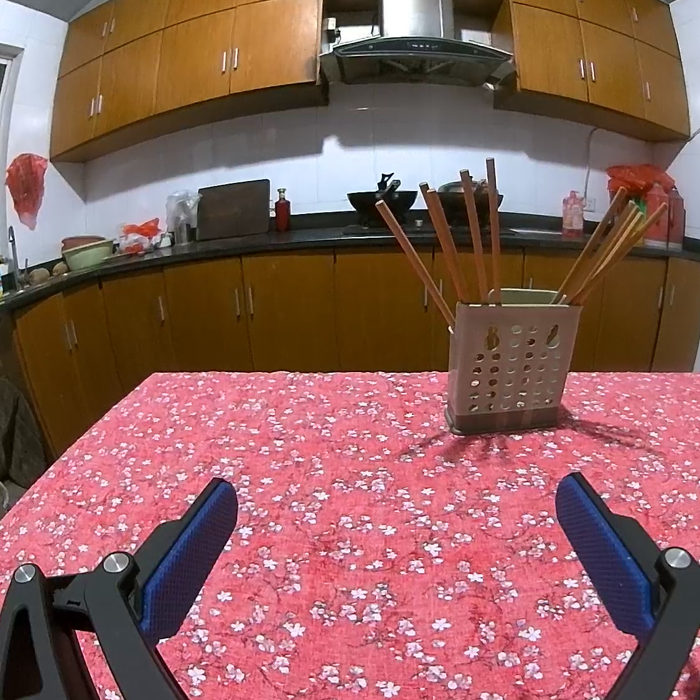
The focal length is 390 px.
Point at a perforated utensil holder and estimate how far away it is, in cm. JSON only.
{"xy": [510, 350], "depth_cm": 36.9}
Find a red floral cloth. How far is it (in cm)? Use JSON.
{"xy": [396, 595], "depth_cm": 22.1}
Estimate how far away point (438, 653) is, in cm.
17.9
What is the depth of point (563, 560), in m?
0.239
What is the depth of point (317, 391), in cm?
49.7
